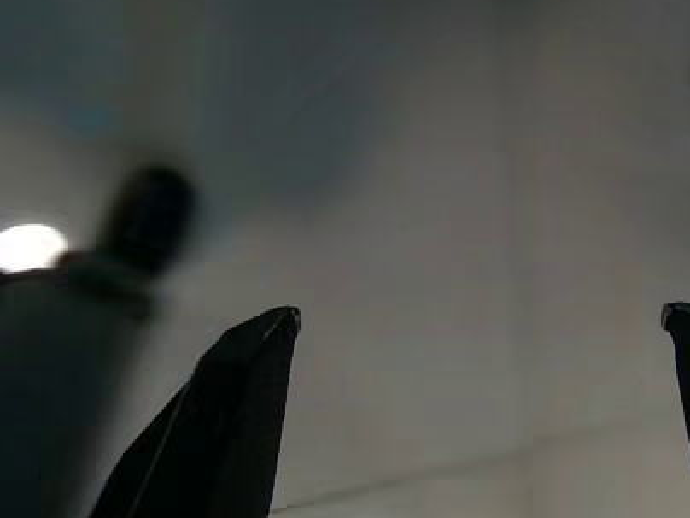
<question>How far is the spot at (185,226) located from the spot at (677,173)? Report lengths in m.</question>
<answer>The straight-line distance between the spot at (185,226) and the spot at (677,173) is 0.590 metres.</answer>
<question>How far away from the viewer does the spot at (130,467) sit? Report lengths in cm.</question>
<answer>The depth of the spot at (130,467) is 7.8 centimetres.</answer>
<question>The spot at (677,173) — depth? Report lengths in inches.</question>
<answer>Looking through the camera, the spot at (677,173) is about 32.3 inches away.</answer>
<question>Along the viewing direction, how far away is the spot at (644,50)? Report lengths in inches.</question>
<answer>Seen from the camera, the spot at (644,50) lies at a depth of 31.6 inches.</answer>
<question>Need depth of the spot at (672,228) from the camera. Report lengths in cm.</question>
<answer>Along the camera's viewing axis, the spot at (672,228) is 83.0 centimetres out.</answer>
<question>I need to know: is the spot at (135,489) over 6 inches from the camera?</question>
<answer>no</answer>
